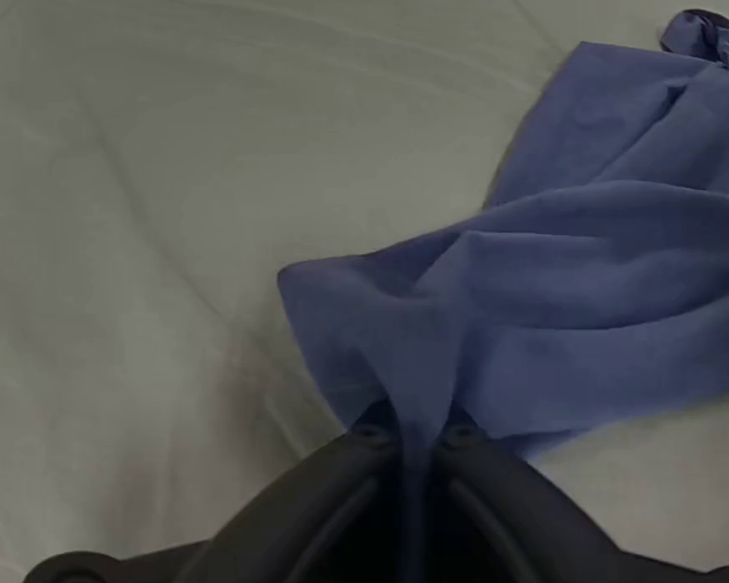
Which has the lower depth value, the point at (666,175) or the point at (291,422)?
the point at (291,422)

I'd like the distance from the camera to the point at (325,148).
around 20.0 cm

What's the distance to the point at (572,58) from the camera position?
around 24.6 cm

Of the point at (576,557) and the point at (585,502), which is a longer way from the camera?
the point at (585,502)

Need depth of the point at (181,295) from the camera.
around 15.6 cm

